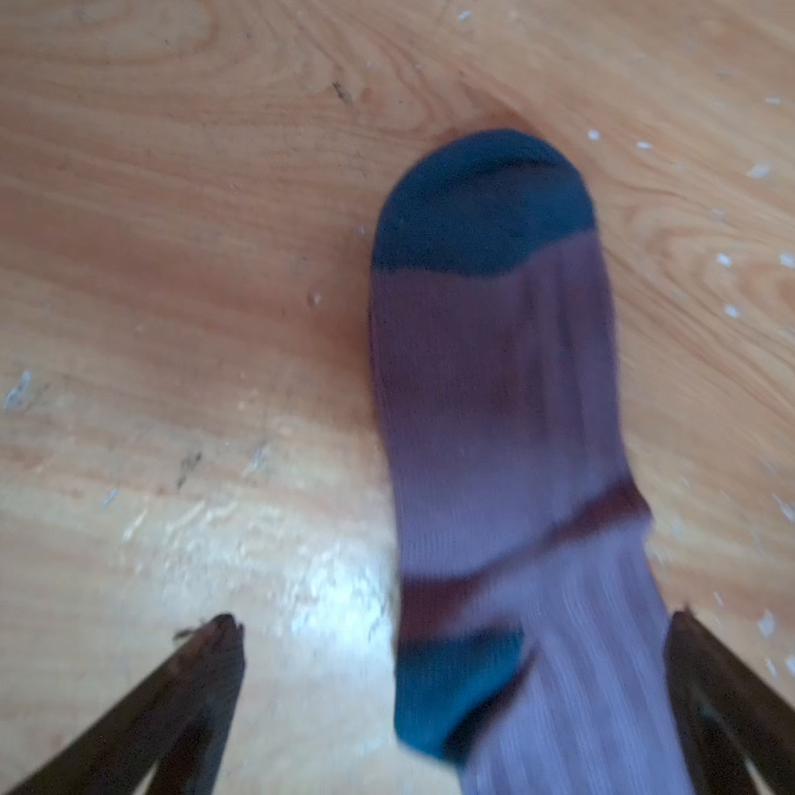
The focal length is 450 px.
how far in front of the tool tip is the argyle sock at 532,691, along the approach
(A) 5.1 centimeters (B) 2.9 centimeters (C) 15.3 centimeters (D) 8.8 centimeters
(B)
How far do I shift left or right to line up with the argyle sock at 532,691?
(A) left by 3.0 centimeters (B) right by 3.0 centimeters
(B)
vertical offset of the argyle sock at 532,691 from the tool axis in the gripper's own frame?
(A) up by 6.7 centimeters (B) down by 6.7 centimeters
(B)
